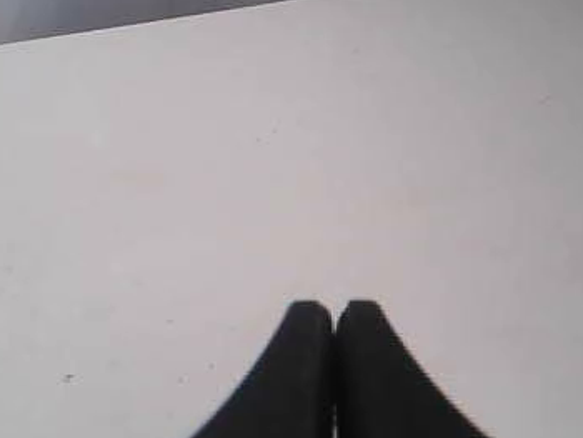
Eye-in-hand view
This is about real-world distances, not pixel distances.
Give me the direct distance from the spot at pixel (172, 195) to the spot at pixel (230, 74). About 0.144 meters apart.
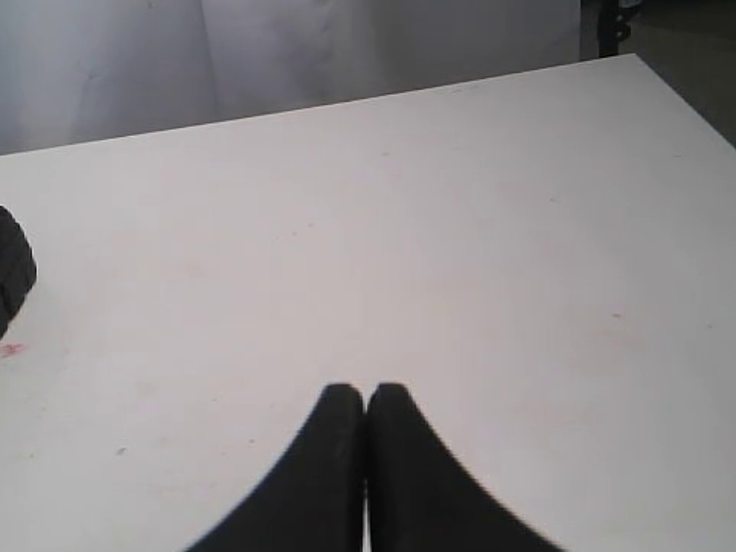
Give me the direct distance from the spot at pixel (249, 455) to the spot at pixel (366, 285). About 0.135 meters apart.
